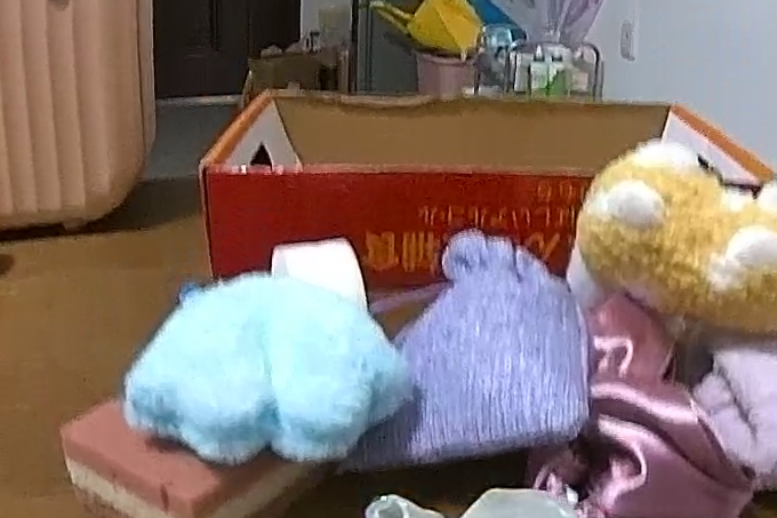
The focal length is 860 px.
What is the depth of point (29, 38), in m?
0.453
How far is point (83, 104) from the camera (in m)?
0.484
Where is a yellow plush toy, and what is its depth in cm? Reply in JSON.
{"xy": [715, 256], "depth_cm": 31.6}
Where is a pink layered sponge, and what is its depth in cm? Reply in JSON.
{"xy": [189, 509], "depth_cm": 24.5}
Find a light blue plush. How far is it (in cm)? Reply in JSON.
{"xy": [258, 364], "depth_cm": 26.2}
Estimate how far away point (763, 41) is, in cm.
139.4
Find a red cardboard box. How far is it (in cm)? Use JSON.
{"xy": [392, 178], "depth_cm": 43.9}
